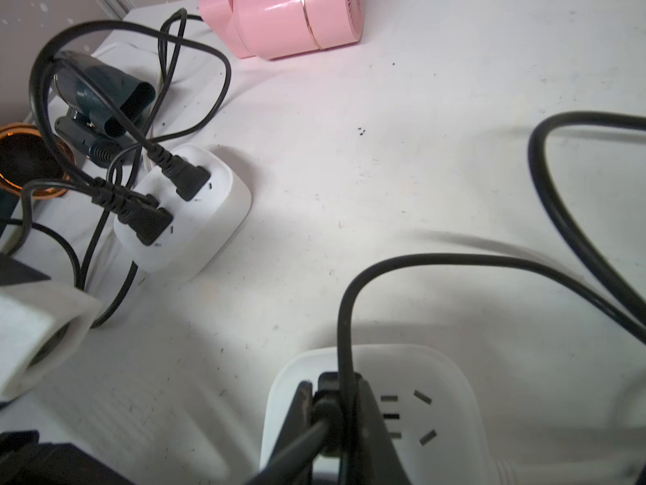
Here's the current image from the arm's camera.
the surface at [37, 328] camera depth: 9.2 cm
depth order the surface at [552, 266] vs the surface at [258, 386] - farther: The surface at [258, 386]
distance the surface at [37, 328] to the surface at [302, 64]: 29.0 cm
3D dist the surface at [552, 266] to the surface at [258, 386]: 18.0 cm
the surface at [587, 55] farther than the surface at [542, 299] by: 4.7 cm
